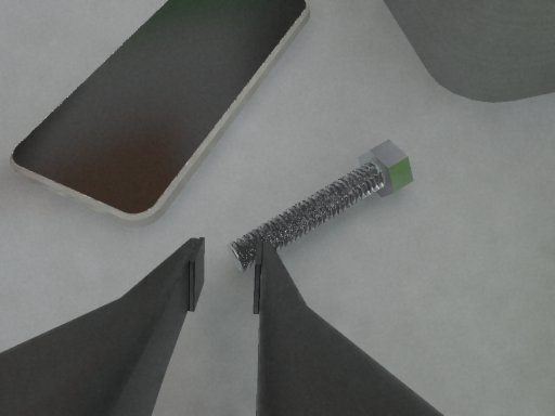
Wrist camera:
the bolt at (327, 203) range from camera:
0.173 metres
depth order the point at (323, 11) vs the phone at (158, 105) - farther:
the point at (323, 11)
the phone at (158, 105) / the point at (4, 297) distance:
0.100 metres
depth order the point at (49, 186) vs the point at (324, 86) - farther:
the point at (324, 86)
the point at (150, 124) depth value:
0.208 metres
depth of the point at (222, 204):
0.192 metres
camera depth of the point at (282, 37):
0.237 metres
